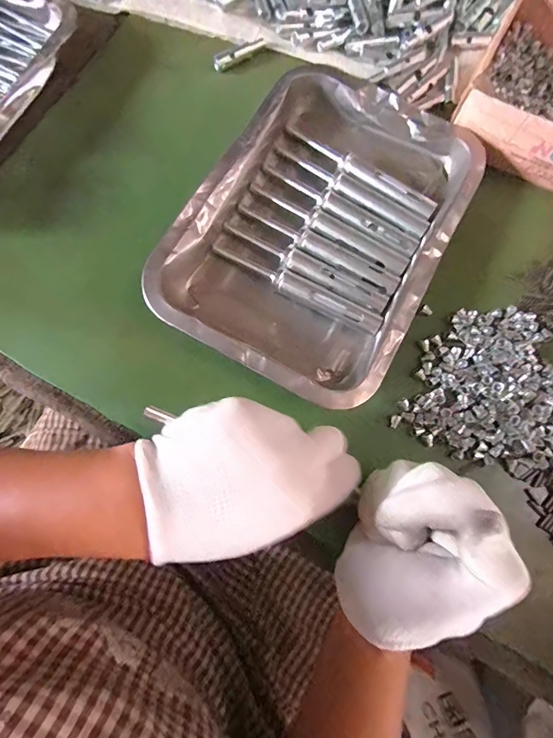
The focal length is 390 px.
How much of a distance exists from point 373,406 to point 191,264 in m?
0.178

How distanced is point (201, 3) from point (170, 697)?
572 millimetres

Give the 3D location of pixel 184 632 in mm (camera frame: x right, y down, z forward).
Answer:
(-76, 217, 320)

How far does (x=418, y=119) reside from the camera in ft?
1.055

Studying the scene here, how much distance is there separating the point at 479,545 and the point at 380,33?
43.9 cm

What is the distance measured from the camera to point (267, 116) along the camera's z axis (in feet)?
1.033

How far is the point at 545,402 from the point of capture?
28.5cm

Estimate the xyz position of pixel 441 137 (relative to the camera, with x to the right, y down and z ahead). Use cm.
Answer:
(13.6, -19.0, 32.0)

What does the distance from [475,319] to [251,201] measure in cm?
20.6

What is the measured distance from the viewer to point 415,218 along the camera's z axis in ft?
1.018

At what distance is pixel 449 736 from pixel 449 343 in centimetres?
40.0

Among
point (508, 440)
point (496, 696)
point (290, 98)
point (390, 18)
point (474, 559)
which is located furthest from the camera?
point (496, 696)

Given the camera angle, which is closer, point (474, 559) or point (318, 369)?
point (474, 559)

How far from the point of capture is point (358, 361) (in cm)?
29.5

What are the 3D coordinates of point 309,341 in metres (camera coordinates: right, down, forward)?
(0.026, -0.021, 0.302)

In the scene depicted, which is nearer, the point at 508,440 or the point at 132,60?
the point at 508,440

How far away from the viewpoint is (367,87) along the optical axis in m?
0.320

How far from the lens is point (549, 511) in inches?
10.72

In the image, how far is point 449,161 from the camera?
33.2cm

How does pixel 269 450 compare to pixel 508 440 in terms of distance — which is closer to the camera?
pixel 269 450

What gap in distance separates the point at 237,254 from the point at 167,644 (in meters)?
0.314

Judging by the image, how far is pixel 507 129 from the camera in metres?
0.299

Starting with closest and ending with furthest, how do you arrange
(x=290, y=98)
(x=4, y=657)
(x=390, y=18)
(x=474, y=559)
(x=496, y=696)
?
(x=474, y=559)
(x=4, y=657)
(x=290, y=98)
(x=390, y=18)
(x=496, y=696)
